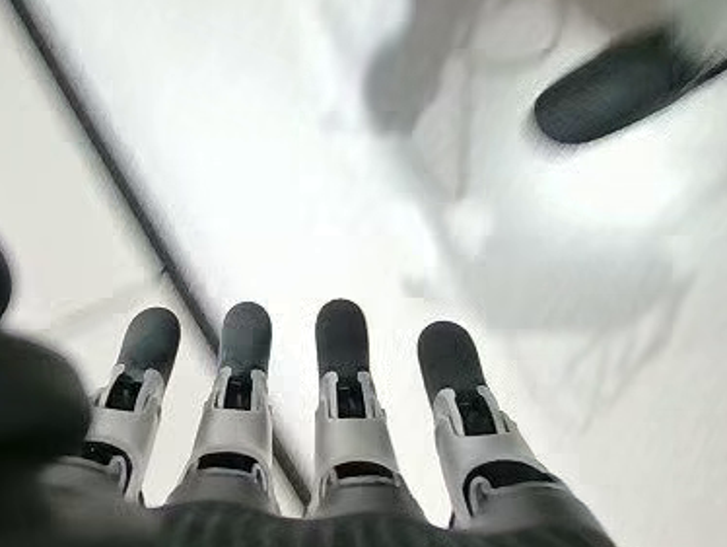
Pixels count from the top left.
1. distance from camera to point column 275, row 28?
0.558 m
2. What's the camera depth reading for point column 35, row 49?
0.517 m
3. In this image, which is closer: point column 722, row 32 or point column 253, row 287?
point column 722, row 32
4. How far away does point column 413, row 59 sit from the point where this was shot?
0.538 m
